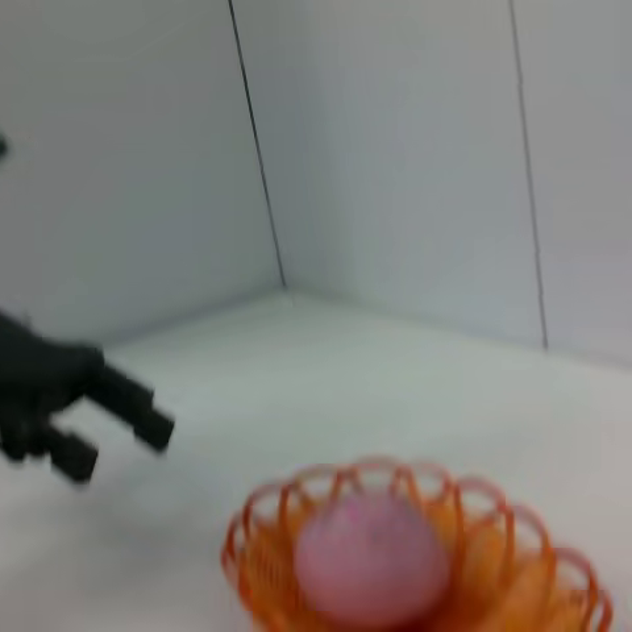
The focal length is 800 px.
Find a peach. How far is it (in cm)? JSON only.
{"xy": [371, 557], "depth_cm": 33.4}
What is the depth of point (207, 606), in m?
0.40
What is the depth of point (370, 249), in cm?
80.1
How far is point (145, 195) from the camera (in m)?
0.89
